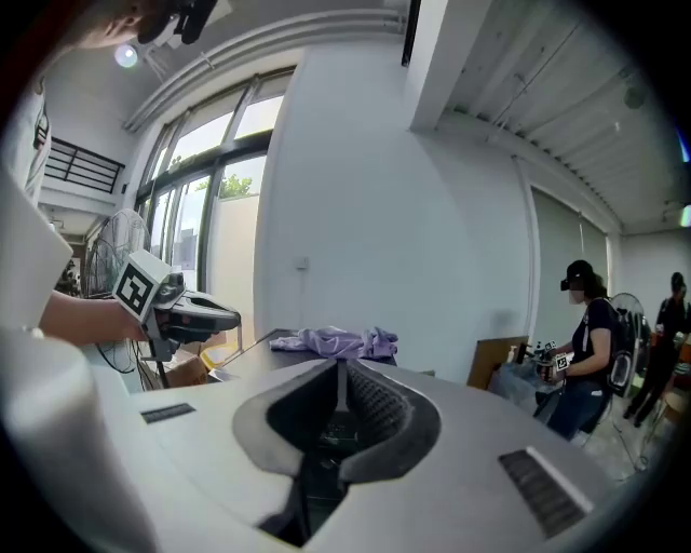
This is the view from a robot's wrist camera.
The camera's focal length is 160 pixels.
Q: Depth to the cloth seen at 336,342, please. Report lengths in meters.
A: 0.583 meters
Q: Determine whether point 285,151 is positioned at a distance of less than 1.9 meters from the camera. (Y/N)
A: Y
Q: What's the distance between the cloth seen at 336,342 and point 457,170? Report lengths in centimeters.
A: 142.5 centimeters
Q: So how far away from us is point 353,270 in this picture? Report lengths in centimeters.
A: 103.8 centimeters
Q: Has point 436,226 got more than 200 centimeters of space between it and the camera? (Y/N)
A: N
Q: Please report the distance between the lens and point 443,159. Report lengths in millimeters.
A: 956 millimeters
